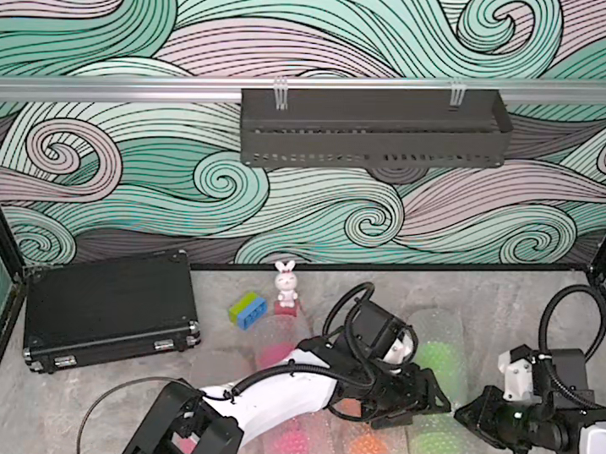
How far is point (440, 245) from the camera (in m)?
1.237
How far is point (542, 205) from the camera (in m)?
1.177
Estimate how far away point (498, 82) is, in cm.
98.2
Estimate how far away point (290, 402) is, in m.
0.654
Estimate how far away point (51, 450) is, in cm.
97.4
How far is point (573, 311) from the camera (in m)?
1.180
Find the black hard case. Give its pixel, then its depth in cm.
(146, 299), 121.9 cm
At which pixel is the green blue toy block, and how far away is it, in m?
(246, 312), 1.148 m
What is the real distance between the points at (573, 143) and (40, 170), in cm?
95.1
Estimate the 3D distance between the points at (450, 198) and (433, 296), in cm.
18.8
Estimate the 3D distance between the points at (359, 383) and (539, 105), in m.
0.609
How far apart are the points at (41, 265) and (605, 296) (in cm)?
116.4
